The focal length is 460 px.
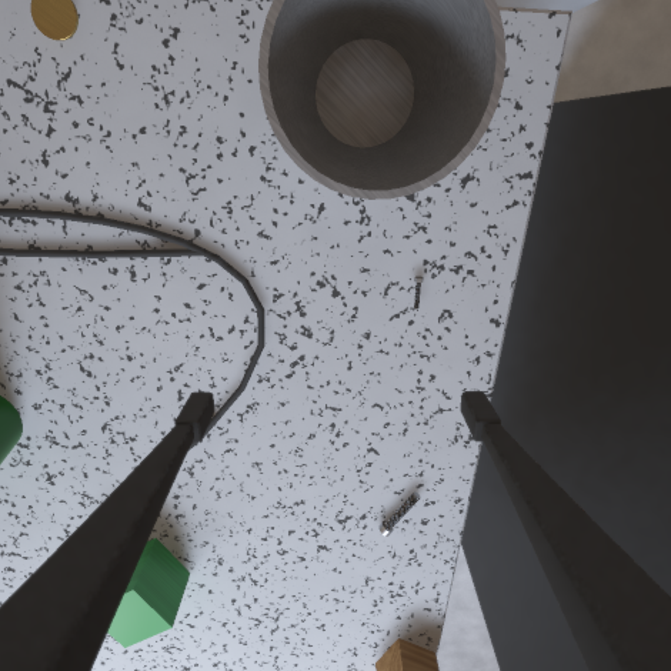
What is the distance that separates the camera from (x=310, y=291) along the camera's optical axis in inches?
10.42

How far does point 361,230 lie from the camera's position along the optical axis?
25.0 cm

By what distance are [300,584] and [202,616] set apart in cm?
8.7

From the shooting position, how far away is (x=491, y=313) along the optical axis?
270mm

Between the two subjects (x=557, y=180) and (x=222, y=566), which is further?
(x=557, y=180)

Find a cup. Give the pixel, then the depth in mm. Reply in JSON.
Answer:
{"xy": [381, 60], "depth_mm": 213}

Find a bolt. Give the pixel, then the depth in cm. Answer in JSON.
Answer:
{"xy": [417, 290], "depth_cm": 26.1}

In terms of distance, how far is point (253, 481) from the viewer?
321 mm

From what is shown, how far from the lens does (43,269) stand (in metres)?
0.259

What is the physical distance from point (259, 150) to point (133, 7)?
84mm

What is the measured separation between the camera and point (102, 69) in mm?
218

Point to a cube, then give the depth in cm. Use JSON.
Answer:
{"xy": [150, 596], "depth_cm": 31.4}

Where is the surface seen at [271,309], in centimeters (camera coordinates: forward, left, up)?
(26.9, 3.7, 1.6)

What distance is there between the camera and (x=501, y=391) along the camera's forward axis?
96.1cm

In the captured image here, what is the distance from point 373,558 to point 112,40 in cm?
36.2

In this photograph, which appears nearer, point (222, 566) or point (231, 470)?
point (231, 470)

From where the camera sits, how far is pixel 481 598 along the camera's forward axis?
3.384 feet

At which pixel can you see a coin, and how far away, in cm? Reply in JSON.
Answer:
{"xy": [54, 13], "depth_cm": 20.6}

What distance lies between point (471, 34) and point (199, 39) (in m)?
0.134

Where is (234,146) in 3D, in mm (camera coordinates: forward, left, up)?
(232, 52, 98)
